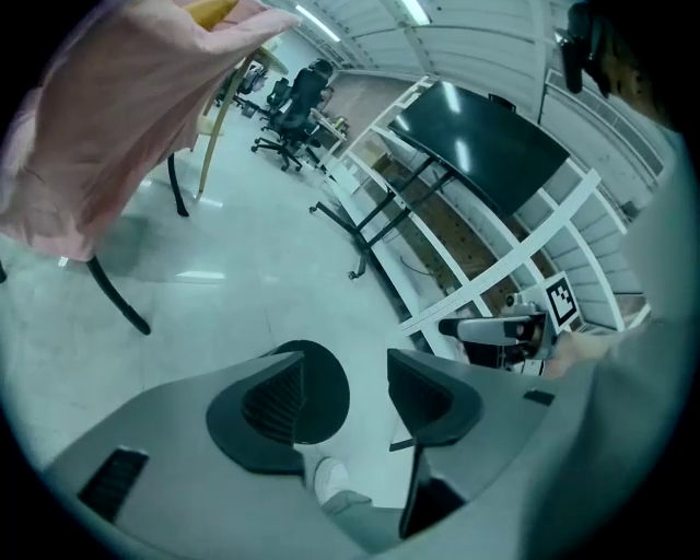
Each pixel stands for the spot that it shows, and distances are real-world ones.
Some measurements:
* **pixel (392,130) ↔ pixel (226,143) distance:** 153 cm
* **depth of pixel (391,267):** 145 cm
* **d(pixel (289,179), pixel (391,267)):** 135 cm
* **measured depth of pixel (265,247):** 75 cm
